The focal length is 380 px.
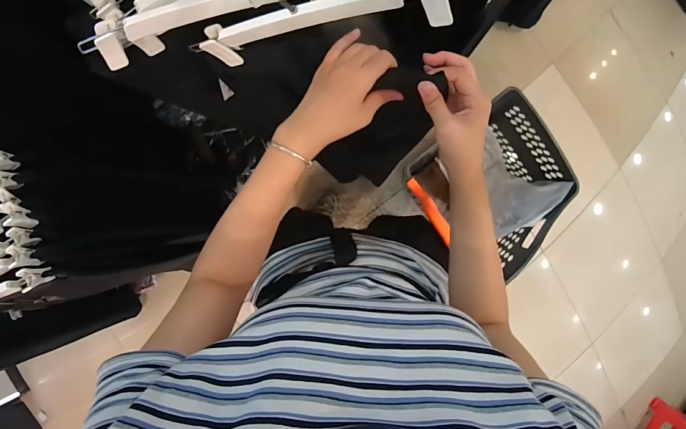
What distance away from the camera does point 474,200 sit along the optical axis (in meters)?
0.383

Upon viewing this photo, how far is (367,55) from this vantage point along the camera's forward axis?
0.366 m

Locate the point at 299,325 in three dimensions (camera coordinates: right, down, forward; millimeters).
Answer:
(-31, 84, 274)

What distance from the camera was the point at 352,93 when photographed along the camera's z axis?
363 millimetres

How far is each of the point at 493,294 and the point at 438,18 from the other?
304 mm

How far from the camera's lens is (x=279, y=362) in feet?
0.791

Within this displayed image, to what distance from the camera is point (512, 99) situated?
1033mm

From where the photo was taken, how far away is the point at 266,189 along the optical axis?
37.6 centimetres

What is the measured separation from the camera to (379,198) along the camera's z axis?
1.515 metres

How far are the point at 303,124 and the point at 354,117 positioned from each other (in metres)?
0.053

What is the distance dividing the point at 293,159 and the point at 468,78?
0.198m

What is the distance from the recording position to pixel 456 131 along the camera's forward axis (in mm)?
348

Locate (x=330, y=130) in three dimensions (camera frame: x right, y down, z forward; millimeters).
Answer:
(-12, -85, 376)

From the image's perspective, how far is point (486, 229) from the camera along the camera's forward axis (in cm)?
39.5

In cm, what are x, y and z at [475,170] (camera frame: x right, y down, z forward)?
(13.8, -4.3, 37.1)
